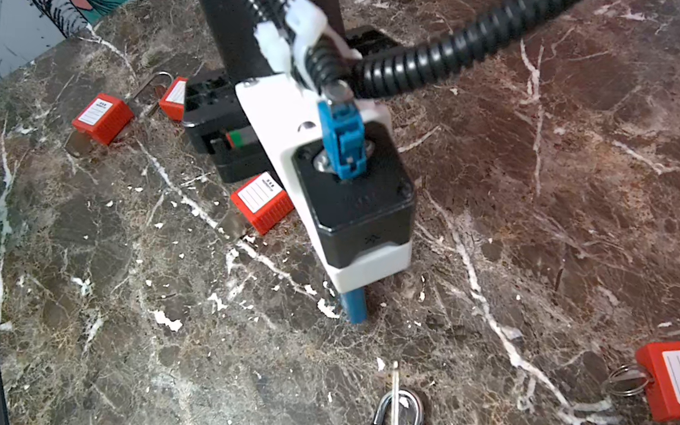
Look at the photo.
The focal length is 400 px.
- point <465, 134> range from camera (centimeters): 34.7
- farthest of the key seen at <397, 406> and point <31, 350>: point <31, 350>
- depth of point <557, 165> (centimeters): 30.5
